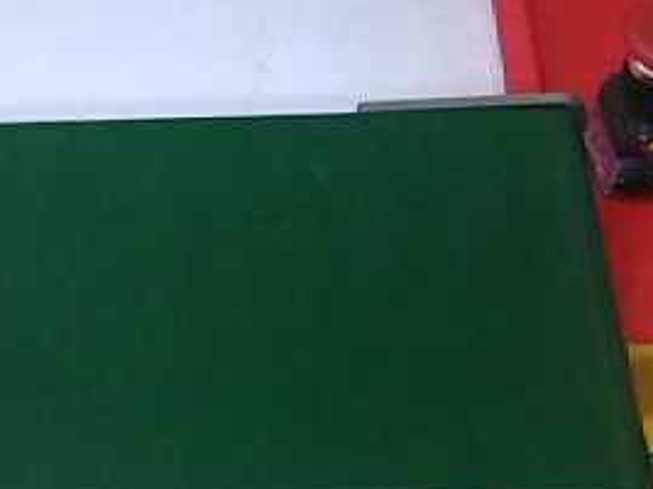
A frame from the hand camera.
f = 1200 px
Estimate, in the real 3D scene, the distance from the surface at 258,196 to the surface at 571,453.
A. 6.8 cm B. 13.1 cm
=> B.
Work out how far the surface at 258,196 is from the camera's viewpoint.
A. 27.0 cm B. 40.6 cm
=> B.
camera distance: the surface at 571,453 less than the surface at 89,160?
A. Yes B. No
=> A.
